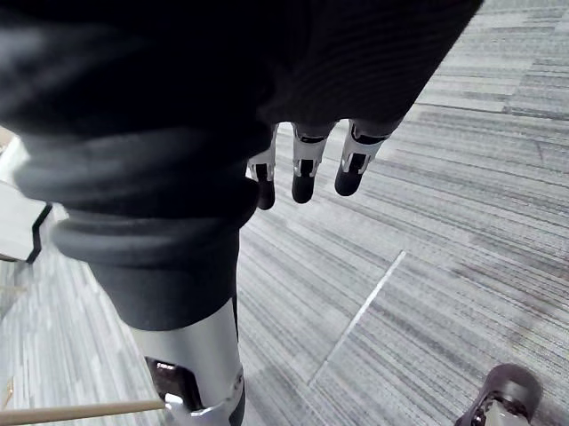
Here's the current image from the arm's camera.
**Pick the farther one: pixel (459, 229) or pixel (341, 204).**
Pixel (341, 204)

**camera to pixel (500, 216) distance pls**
18.0 inches

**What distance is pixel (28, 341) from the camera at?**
52.4 inches

